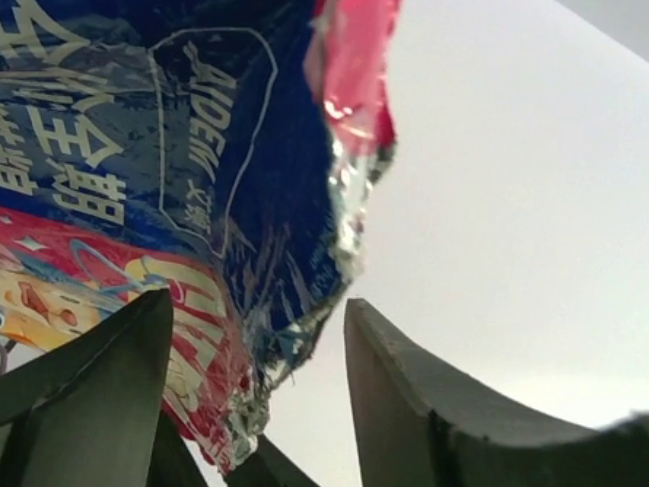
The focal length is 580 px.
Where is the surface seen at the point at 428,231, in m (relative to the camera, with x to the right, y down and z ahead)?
(0.135, -0.017, 0.773)

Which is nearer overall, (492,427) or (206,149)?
(492,427)

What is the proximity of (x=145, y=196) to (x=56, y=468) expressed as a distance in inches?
3.15

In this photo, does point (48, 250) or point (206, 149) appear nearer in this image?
point (206, 149)

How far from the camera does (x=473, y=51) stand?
0.797 meters

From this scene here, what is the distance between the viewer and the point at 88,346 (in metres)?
0.100

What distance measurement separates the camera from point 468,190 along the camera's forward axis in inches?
30.71

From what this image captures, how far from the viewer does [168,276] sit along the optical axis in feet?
0.545

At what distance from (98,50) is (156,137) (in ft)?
0.076

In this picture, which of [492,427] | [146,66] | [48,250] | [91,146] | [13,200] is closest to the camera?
[492,427]

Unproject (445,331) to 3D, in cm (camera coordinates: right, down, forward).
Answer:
(15.5, 11.4, 75.7)

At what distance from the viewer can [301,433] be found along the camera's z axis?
724 millimetres

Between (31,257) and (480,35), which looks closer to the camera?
(31,257)

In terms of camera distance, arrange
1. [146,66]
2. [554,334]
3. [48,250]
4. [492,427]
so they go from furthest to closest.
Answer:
[554,334], [48,250], [146,66], [492,427]

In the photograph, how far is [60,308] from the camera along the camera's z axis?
229 mm

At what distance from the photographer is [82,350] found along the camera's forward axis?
97 millimetres

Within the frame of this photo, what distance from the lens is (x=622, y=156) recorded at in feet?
2.578

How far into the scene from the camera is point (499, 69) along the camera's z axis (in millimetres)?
796

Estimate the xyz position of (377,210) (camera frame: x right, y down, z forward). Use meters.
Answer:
(0.069, -0.044, 0.775)

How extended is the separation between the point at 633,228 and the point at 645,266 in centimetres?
5.0

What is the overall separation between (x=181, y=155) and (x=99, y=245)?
62mm

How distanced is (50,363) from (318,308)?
45 mm

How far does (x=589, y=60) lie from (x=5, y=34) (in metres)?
0.839
